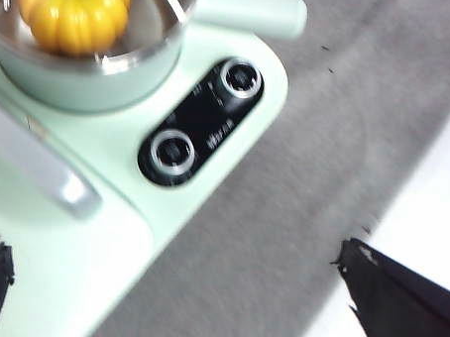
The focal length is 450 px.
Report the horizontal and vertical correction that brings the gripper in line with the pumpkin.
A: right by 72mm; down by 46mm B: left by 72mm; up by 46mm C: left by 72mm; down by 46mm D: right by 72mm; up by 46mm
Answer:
B
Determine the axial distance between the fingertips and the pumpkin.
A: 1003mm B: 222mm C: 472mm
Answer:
B
